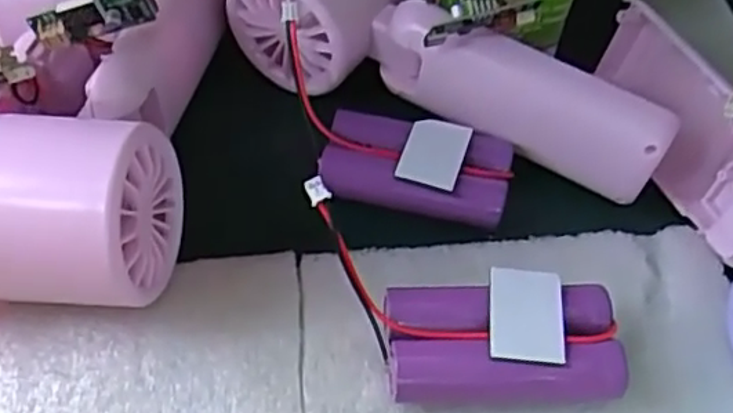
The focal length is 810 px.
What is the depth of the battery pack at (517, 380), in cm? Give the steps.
Opposite edges: (389, 349), (622, 345)
Actual size ≈ 6.9 cm
Size in the image = √((622 − 389)² + (349 − 345)²) = 233 px
Distance from the camera = focal length × actual size / size in the image = 810 × 6.9 / 233 = 24.0 cm
